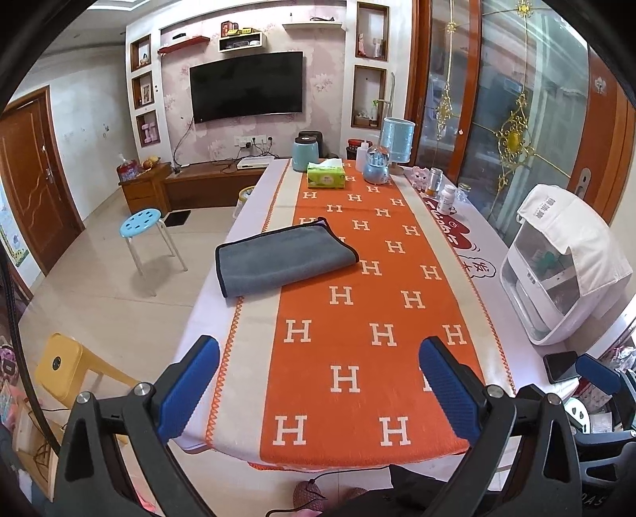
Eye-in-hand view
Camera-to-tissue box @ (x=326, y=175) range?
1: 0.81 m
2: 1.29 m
1
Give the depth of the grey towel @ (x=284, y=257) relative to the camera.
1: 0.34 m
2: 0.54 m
2
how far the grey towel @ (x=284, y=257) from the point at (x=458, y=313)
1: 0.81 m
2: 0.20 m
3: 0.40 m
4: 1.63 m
3
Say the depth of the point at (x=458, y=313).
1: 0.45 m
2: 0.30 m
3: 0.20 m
1
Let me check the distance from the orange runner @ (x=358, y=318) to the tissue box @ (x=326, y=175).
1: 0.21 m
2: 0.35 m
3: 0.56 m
3
